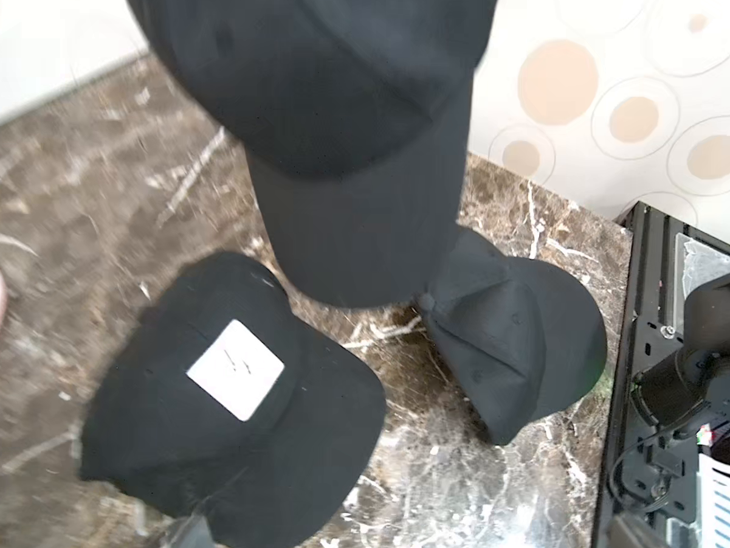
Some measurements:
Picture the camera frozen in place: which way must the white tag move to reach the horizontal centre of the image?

Right.

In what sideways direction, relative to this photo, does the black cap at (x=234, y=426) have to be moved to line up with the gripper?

Right.

